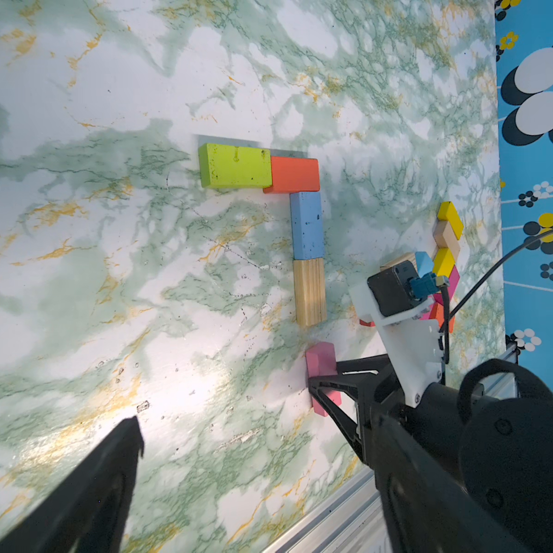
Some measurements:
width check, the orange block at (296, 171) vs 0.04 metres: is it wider No.
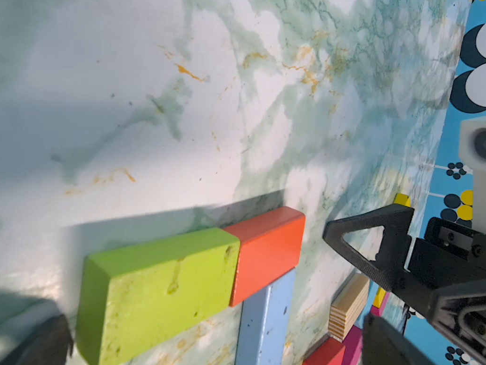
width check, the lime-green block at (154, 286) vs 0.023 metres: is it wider Yes.
